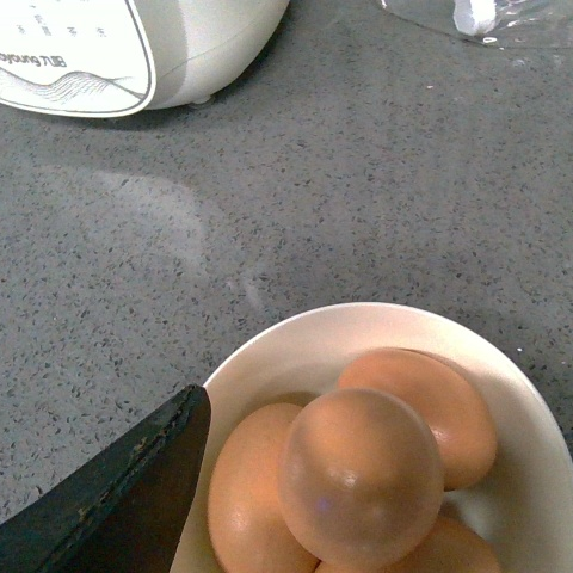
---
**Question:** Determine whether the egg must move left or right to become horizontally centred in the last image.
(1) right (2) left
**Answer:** 2

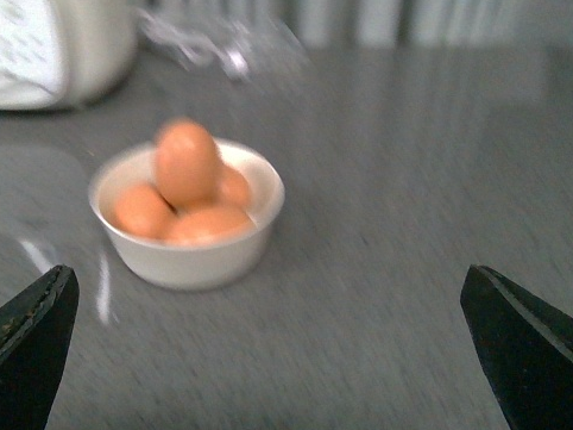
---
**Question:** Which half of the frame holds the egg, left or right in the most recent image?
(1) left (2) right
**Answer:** 1

